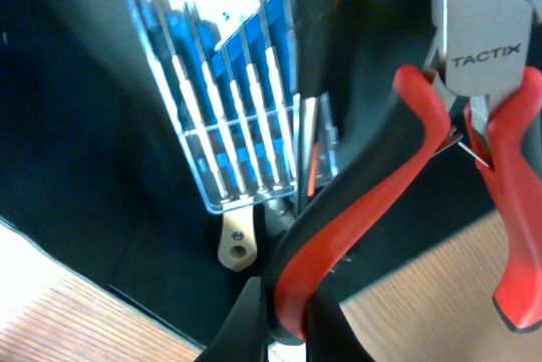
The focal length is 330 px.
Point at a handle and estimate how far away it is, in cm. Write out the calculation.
Location: (354, 200)
Opposite edges: (271, 323), (432, 88)
Size in pixels = √((432 - 271)² + (323 - 88)²) = 285 px
Real size ≈ 6.8 cm
Depth = focal length · real size / size in pixels = 330 · 6.8 / 285 = 7.9 cm
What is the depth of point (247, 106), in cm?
14.7
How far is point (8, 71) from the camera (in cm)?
13.8
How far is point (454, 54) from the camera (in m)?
0.068
